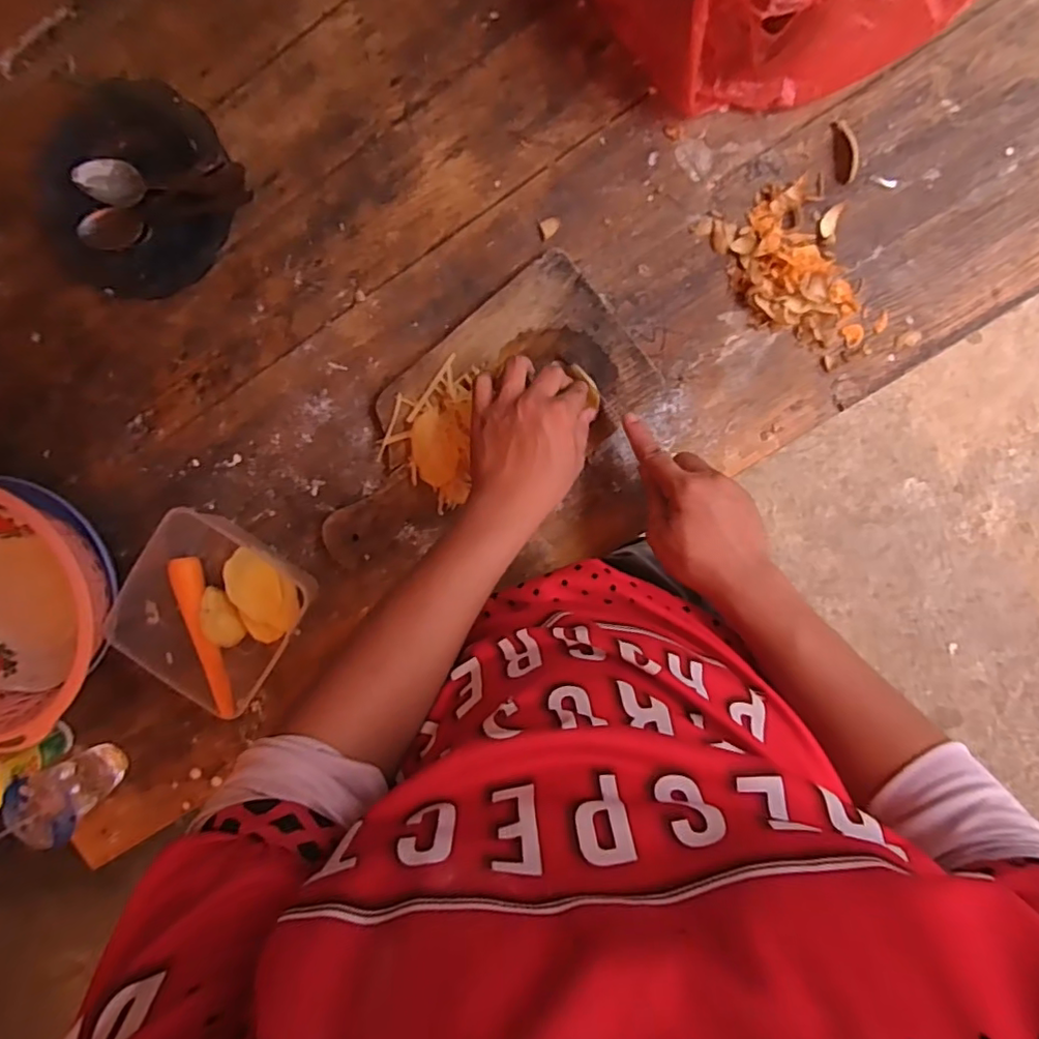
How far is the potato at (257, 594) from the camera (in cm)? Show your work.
Endpoints: (237, 548), (286, 634)
Physical size: about 9.8 cm
Apparent size = sqrt((286 - 237)^2 + (634 - 548)^2) = 99 px
Focal length: about 590 px
Depth = focal length * physical size / apparent size = 590 * 9.8 / 99 = 58.4 cm
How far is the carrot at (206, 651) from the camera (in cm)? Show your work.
Endpoints: (183, 557), (223, 718)
Physical size: about 16.2 cm
Apparent size = sqrt((223 - 183)^2 + (718 - 557)^2) = 166 px
Depth = focal length * physical size / apparent size = 590 * 16.2 / 166 = 57.6 cm
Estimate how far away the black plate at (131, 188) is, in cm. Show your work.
Endpoints: (143, 78), (143, 299)
Physical size: about 20.4 cm
Apparent size = 299 - 78 = 221 px
Depth = focal length * physical size / apparent size = 590 * 20.4 / 221 = 54.5 cm
